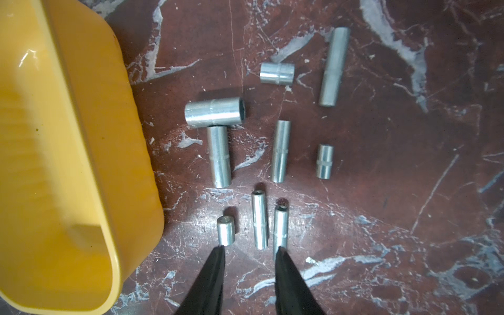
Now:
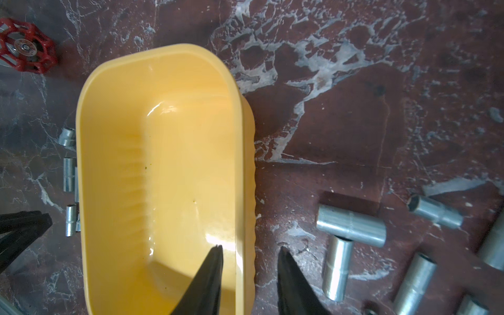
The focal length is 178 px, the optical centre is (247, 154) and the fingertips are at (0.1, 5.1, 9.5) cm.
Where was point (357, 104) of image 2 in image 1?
out of view
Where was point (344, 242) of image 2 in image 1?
[214, 129]
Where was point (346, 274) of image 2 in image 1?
[225, 160]
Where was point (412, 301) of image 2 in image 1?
[278, 162]
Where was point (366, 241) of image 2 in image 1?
[229, 121]
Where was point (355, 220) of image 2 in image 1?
[215, 103]
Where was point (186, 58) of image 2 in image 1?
out of view
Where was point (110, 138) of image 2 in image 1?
out of view
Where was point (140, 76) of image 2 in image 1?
out of view
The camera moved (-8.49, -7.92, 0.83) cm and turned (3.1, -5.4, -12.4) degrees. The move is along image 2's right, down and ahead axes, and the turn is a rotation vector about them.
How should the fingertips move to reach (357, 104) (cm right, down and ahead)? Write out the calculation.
Match in image 1: out of view, so can't triangulate
Depth ≈ 14.3 cm
Right of the camera ≈ 8.9 cm
Down from the camera ≈ -3.8 cm
From the fingertips = (right, down, depth) - fingertips = (8.9, -3.8, 14.3) - (0.1, 5.1, 9.5) = (8.8, -8.9, 4.8) cm
Between the fingers? no
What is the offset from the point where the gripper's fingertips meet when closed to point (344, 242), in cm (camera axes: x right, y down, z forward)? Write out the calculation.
Match in image 1: (214, 129)
Lens distortion: small
Without the rotation = (214, 129) rotated by (-3.1, 5.4, 12.4) degrees = (236, 134)
Shift in x = 236 - 344 = -108 px
Pixels from centre = 236 - 247 = -11 px
Depth = (focal length * move right - pixels from centre * move ahead) / shift = (178 * (-8.49) - (-11) * 0.83) / (-108) = (-1511.22 - (-9.13)) / (-108) = -1502.09 / (-108) = 13.9 cm
Right of the camera ≈ 7.6 cm
Down from the camera ≈ 6.5 cm
From the fingertips = (right, down, depth) - fingertips = (7.6, 6.5, 13.9) - (0.1, 5.1, 9.5) = (7.5, 1.4, 4.4) cm
Between the fingers? no
